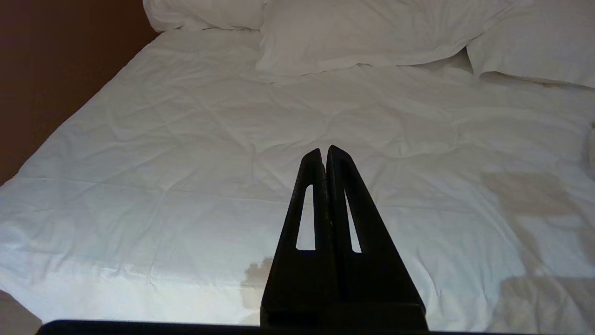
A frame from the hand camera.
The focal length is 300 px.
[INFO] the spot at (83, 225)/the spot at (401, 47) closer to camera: the spot at (83, 225)
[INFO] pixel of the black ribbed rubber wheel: not visible
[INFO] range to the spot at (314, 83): 845 millimeters
